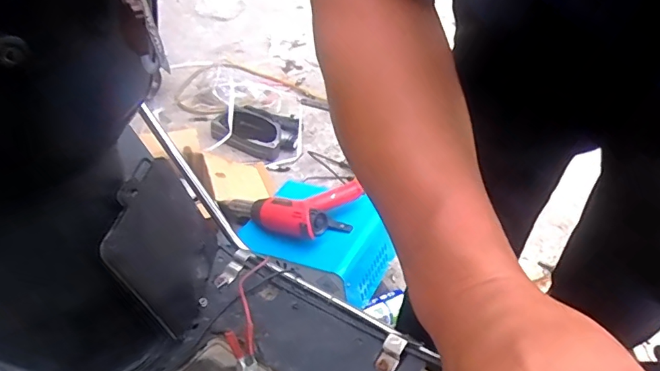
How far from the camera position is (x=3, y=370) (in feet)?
2.04

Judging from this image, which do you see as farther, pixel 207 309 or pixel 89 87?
pixel 207 309

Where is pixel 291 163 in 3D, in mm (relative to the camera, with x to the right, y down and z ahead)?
(-109, -63, 1400)

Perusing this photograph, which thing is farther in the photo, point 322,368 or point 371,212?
point 371,212

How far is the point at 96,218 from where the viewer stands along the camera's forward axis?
584 mm

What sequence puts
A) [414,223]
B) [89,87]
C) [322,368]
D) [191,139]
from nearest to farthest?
1. [414,223]
2. [89,87]
3. [322,368]
4. [191,139]

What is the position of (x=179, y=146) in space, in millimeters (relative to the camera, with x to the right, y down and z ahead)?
(-366, -94, 1199)

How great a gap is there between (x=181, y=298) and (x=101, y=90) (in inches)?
12.85

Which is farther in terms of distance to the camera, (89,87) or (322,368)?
(322,368)

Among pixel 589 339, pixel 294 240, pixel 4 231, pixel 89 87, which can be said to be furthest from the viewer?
pixel 294 240

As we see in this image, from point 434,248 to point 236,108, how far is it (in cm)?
129.4

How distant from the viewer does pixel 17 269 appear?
1.758 ft

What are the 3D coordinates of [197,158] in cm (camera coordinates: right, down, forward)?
(-33.1, -6.7, 123.7)

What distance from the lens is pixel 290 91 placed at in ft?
5.34

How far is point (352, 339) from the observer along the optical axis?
64.9 cm

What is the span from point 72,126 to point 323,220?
49.8 centimetres

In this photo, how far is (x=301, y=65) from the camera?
5.902 ft

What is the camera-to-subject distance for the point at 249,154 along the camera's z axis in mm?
1413

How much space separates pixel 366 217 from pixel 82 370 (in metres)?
0.54

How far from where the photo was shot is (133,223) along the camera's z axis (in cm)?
60.7

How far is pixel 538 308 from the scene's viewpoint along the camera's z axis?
197 mm

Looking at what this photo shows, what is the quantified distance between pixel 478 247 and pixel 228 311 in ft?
1.80

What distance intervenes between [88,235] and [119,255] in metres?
0.05
